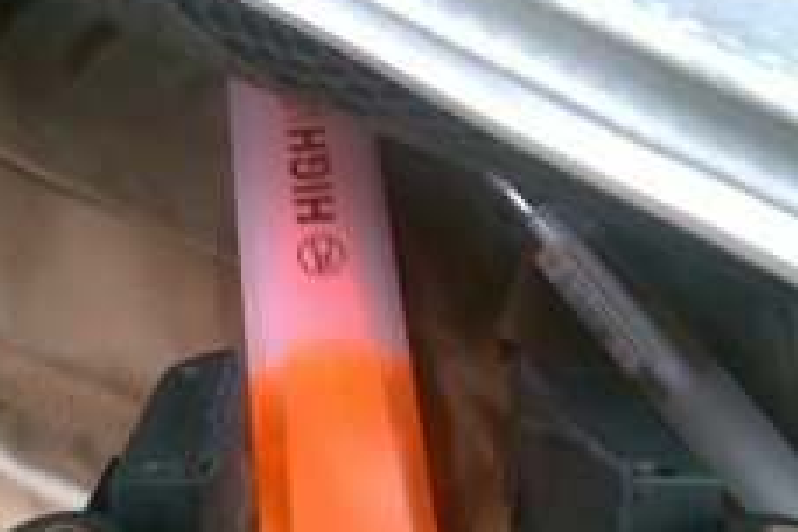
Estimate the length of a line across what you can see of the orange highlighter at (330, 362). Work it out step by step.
True size ≈ 2.0 cm
Edge pixels: (248, 371), (409, 355)
Apparent size = √((409 − 248)² + (371 − 355)²) = 162 px
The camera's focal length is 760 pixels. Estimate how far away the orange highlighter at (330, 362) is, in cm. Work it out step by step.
Depth = focal length × true size / apparent size = 760 × 2.0 / 162 = 9.4 cm
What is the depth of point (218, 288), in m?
0.131
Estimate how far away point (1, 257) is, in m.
0.131
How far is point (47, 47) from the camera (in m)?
0.145
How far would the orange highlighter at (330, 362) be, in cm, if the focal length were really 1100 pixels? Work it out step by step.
Depth = focal length × true size / apparent size = 1100 × 2.0 / 162 = 13.6 cm
